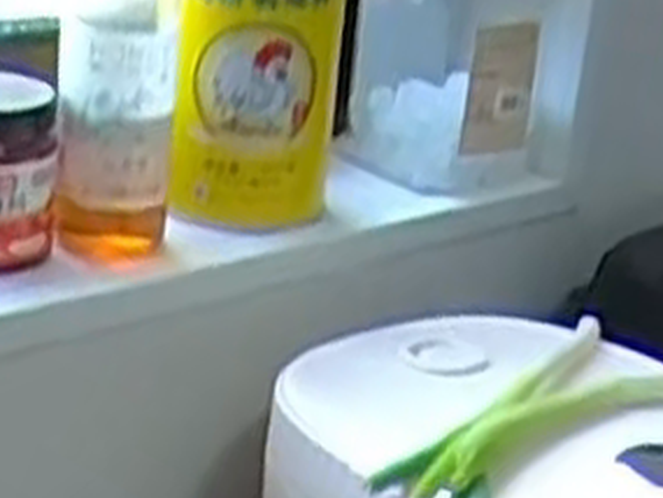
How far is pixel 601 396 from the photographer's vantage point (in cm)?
68.0

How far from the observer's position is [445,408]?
0.700m

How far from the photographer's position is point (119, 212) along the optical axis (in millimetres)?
756

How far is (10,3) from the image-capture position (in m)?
1.069

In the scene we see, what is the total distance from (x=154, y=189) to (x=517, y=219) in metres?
0.260

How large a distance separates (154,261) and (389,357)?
130mm

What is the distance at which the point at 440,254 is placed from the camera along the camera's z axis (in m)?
0.895

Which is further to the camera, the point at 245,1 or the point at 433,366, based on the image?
the point at 245,1

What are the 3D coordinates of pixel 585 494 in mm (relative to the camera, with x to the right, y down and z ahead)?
(102, 99, 611)

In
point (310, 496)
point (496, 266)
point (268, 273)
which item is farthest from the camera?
point (496, 266)

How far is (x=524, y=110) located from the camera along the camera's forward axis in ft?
3.064

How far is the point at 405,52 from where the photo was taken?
0.973m

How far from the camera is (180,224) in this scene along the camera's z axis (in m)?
0.778

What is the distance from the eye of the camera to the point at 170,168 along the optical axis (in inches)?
30.30

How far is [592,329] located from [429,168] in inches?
7.23

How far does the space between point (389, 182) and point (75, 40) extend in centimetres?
25.9

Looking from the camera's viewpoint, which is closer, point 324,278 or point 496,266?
point 324,278

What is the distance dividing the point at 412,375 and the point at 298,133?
16.6 cm

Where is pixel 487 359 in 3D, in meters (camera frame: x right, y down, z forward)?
(0.076, 0.054, 0.736)

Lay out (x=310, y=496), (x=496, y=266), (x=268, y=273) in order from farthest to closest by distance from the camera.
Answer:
(x=496, y=266) > (x=268, y=273) > (x=310, y=496)

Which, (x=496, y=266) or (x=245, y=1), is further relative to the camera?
(x=496, y=266)

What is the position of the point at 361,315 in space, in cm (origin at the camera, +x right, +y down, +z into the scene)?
(1.7, 3.7, 84.0)

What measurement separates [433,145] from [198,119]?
0.615 feet
